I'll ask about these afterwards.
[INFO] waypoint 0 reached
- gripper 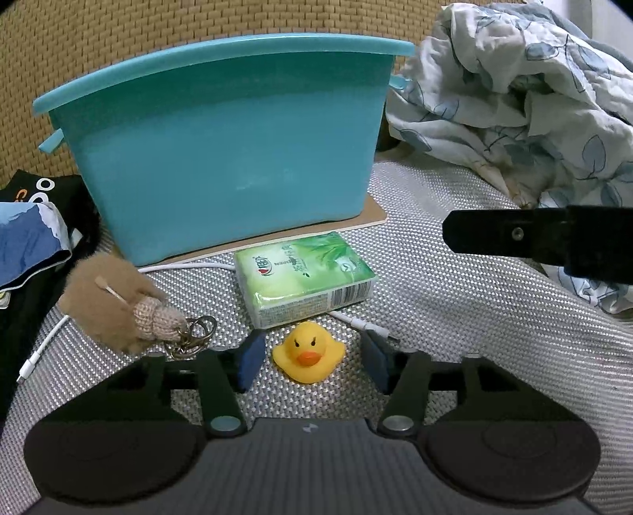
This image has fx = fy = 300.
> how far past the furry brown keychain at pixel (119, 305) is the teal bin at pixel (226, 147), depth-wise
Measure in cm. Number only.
3.8
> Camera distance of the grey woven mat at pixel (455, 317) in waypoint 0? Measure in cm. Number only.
17.5
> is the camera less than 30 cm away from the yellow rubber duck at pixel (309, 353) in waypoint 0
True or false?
true
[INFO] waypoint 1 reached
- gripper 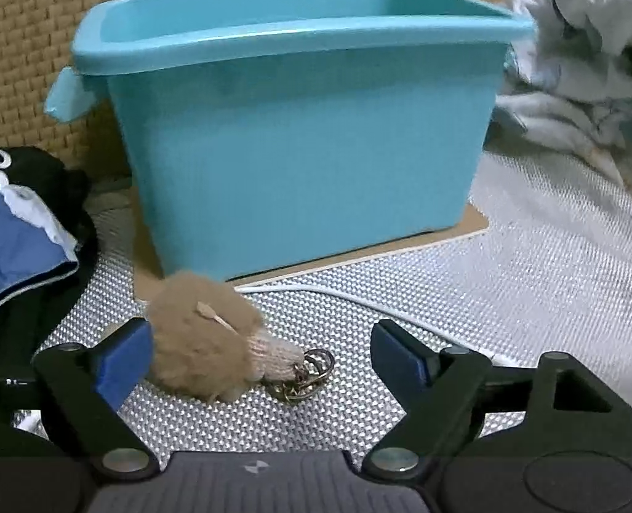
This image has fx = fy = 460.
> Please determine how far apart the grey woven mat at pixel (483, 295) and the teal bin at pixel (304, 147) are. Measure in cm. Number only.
14.3
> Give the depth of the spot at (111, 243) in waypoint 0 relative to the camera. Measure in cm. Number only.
24.1
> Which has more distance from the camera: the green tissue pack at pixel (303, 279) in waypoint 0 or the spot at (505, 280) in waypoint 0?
spot at (505, 280) in waypoint 0
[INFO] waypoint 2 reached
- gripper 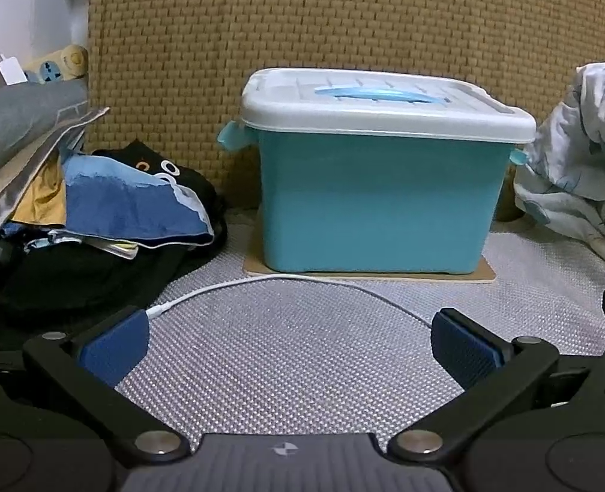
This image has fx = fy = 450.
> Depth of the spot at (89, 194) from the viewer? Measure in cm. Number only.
38.6
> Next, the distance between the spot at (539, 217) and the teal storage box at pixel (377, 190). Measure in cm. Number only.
24.9
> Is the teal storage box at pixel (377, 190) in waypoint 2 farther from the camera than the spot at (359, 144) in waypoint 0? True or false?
true
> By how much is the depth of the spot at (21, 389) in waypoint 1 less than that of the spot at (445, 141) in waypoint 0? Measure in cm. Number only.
21.5
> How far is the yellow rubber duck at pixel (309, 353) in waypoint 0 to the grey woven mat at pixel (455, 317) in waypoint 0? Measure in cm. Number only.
10.1
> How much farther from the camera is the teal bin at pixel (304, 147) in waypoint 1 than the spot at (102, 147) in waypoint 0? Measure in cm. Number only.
9.7
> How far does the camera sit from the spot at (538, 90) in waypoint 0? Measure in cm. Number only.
19.1
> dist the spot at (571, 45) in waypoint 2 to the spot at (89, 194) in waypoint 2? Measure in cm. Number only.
68.1
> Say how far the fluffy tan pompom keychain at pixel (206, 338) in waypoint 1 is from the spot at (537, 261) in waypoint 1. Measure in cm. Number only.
22.9
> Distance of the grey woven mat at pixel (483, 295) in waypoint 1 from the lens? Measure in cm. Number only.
27.4
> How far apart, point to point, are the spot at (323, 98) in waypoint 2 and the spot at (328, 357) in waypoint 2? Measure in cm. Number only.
21.1
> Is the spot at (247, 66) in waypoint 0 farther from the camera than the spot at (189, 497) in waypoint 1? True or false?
true
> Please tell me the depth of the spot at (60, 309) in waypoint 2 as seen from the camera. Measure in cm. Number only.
29.8
